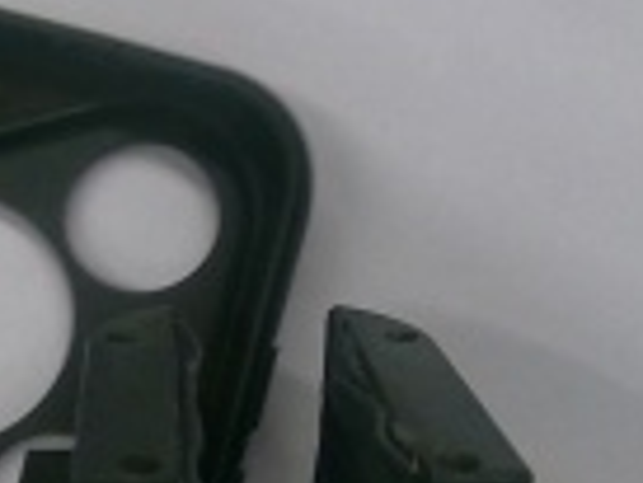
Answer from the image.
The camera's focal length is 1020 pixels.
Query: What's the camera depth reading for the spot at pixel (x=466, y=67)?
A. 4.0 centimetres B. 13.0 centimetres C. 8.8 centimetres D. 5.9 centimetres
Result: B
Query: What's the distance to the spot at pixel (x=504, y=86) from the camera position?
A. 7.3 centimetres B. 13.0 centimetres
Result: B
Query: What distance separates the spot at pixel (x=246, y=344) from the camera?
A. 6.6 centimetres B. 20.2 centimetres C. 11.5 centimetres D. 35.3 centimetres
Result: C
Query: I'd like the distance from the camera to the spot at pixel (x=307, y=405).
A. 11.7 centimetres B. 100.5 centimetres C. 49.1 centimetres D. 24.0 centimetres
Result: A
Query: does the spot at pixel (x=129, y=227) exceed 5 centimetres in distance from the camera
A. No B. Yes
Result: B
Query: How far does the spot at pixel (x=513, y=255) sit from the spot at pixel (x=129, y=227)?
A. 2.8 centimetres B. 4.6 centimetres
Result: B
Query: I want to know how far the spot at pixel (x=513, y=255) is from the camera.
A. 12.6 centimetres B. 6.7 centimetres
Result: A
